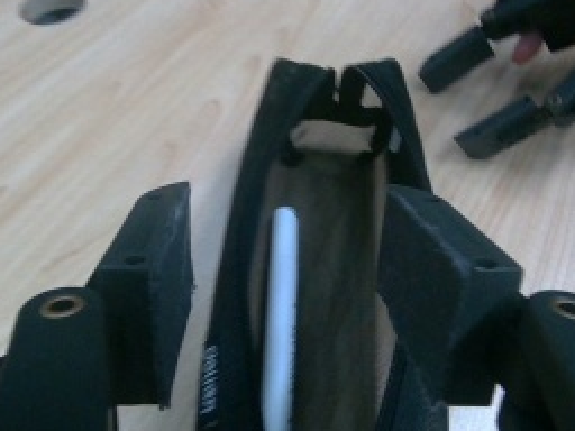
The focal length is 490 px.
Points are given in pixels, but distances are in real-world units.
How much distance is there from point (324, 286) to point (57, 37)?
0.852 feet

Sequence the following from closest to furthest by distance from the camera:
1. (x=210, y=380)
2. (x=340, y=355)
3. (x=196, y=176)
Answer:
(x=210, y=380), (x=340, y=355), (x=196, y=176)

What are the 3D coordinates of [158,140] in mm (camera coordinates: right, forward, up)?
(-75, 276, 44)

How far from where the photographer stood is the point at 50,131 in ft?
0.908

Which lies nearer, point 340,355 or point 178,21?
point 340,355

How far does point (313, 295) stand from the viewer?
22.6 cm

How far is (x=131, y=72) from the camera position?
0.309 metres

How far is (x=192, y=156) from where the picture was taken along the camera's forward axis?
271 millimetres

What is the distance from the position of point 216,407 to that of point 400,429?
0.048 meters

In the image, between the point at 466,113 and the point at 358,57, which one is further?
the point at 358,57

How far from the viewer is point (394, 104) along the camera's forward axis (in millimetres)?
209

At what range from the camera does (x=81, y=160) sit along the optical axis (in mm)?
265

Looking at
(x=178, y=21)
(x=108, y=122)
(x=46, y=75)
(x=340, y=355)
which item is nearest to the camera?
(x=340, y=355)

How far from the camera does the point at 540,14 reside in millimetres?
270

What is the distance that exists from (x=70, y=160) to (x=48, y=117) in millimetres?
41

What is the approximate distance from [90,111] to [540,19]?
0.259m

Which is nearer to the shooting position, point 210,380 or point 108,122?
point 210,380

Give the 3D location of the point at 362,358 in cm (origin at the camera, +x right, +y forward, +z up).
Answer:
(3.1, 21.1, -6.0)

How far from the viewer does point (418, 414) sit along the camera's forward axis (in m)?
0.129

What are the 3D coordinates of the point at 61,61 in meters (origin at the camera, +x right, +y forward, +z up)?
(-0.152, 0.313, 0.104)

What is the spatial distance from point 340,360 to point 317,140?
0.126m

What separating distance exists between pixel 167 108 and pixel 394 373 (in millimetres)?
217

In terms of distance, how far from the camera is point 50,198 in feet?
0.818
